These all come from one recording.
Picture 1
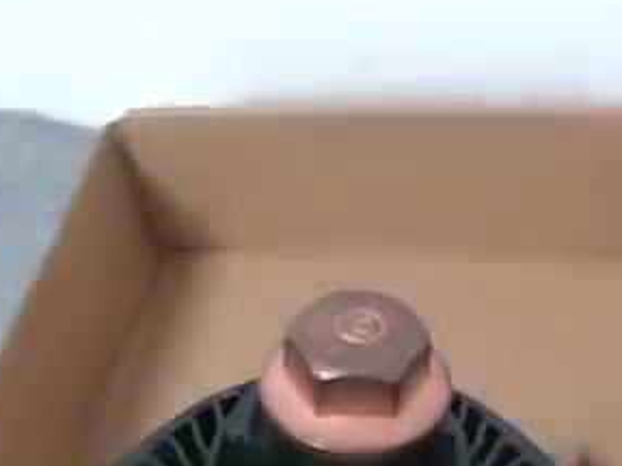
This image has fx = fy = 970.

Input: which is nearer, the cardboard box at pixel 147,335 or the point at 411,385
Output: the point at 411,385
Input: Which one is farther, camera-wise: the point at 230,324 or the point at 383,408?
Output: the point at 230,324
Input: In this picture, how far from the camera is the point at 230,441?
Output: 11.7 centimetres
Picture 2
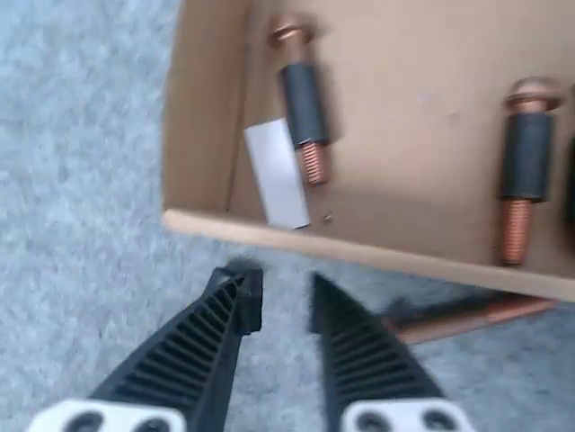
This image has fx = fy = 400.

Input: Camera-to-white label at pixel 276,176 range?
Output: 18.2 centimetres
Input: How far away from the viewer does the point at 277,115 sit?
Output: 18.5 centimetres
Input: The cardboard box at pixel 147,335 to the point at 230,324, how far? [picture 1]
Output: 2.9 centimetres
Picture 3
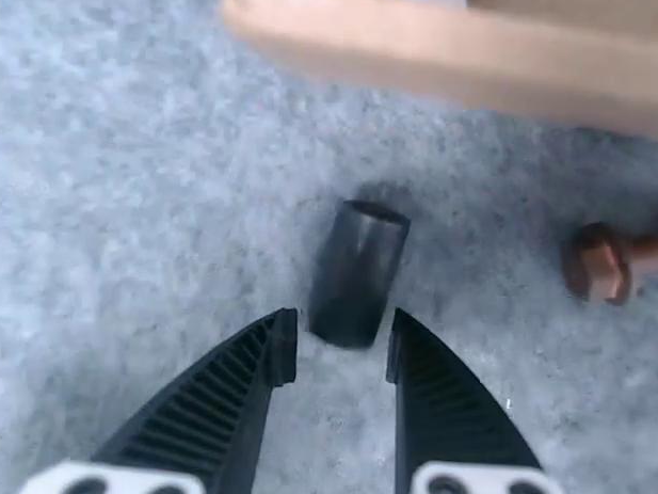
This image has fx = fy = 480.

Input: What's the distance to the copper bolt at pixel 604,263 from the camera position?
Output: 10.8 centimetres
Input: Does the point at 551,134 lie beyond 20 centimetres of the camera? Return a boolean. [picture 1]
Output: true
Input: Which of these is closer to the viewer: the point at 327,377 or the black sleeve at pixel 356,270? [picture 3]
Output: the black sleeve at pixel 356,270
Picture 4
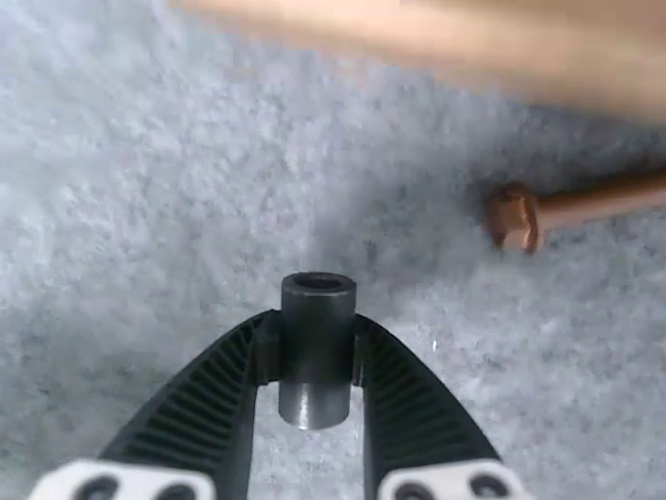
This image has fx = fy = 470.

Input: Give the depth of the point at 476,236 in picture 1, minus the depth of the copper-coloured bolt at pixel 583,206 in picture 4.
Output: 24.6 centimetres
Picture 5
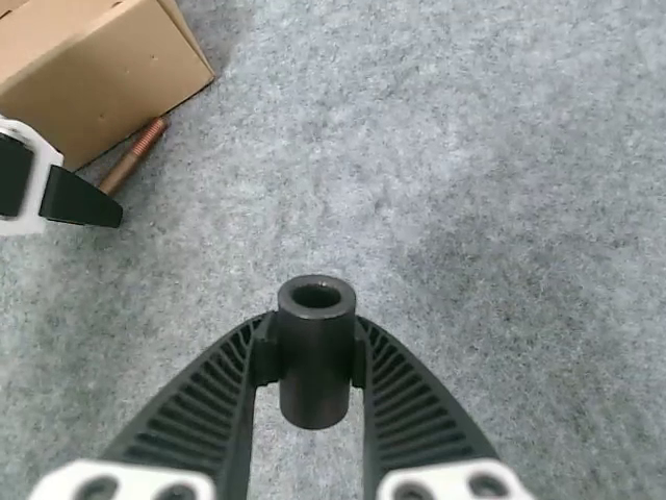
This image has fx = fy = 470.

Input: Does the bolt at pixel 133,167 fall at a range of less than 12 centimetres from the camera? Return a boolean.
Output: false
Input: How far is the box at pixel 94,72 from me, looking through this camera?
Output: 24.5 centimetres
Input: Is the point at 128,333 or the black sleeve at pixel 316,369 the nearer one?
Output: the black sleeve at pixel 316,369
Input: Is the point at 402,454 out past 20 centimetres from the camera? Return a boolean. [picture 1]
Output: false
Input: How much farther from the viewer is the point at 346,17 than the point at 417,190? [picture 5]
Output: 4.6 centimetres
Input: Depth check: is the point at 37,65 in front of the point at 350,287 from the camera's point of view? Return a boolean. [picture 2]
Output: false
